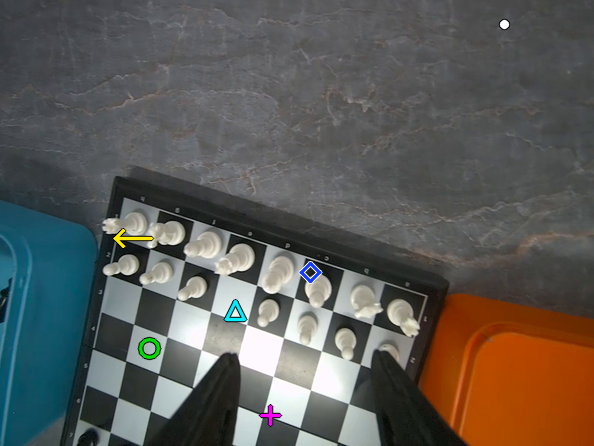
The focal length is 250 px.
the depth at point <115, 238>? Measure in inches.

Looks like 8.5 in.

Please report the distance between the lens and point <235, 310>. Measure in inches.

Maybe 8.0 in.

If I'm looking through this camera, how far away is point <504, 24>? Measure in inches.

Approximately 7.2 in.

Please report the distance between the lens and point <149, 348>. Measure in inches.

I'd say 8.5 in.

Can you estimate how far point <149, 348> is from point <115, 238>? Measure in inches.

approx 3.6 in

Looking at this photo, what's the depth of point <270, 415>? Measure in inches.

Its depth is about 8.1 in.

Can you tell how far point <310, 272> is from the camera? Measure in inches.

Roughly 7.6 in.

